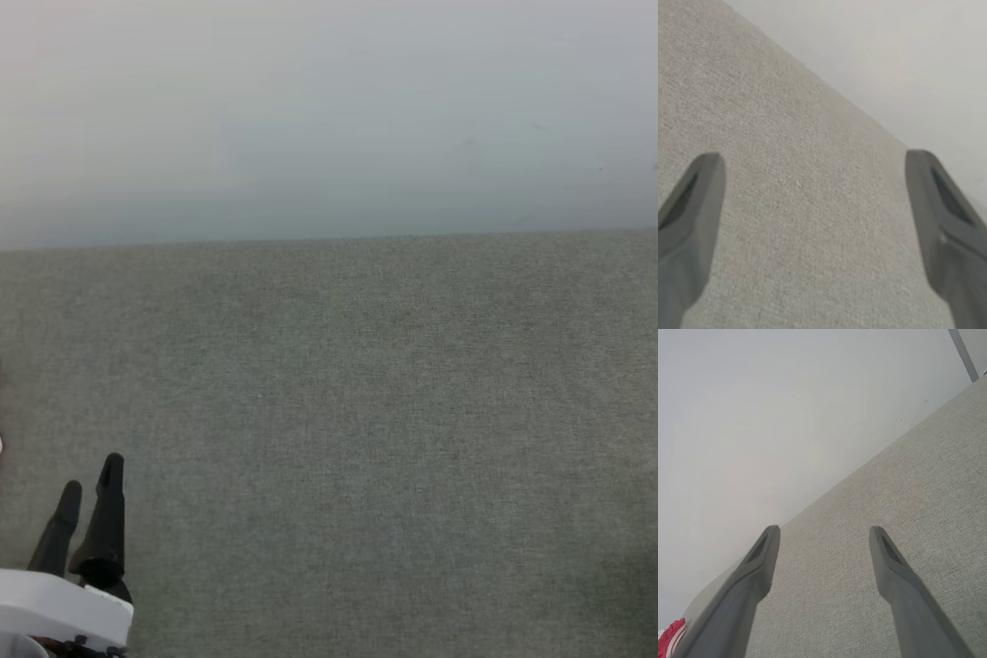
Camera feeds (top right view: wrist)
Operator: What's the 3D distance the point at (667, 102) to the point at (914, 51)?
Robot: 428mm
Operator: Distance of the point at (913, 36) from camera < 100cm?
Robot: Yes.
